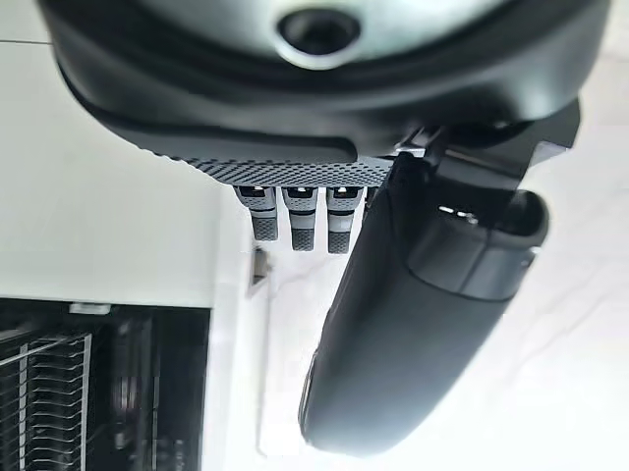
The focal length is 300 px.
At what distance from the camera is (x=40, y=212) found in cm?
46.5

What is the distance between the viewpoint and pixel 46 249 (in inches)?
18.41

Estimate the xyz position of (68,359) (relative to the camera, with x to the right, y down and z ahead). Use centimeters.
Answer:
(-41.3, 17.8, 47.4)

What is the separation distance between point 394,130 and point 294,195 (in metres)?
0.080

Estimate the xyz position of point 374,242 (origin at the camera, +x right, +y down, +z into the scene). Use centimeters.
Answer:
(1.1, -0.1, 7.1)

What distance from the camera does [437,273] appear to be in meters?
0.063

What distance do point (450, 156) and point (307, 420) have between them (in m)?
0.089

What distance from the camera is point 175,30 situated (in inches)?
1.85

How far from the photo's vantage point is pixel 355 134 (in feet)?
0.208

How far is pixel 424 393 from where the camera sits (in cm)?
8.0

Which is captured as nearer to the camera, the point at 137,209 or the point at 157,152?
the point at 157,152

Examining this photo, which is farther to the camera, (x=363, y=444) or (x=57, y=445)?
(x=57, y=445)

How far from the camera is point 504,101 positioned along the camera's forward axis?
53 millimetres

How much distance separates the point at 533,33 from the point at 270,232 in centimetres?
15.0

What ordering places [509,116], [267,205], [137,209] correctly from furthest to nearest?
1. [137,209]
2. [267,205]
3. [509,116]

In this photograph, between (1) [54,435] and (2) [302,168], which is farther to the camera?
(1) [54,435]

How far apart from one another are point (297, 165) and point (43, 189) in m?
0.576

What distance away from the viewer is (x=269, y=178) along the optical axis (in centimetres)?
10.5

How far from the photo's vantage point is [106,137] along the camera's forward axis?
1.534 ft

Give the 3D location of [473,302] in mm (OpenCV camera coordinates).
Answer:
(32, 12, 66)

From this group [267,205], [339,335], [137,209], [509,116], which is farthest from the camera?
[137,209]

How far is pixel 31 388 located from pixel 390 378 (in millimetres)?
651

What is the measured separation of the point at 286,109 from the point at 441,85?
2.8 centimetres
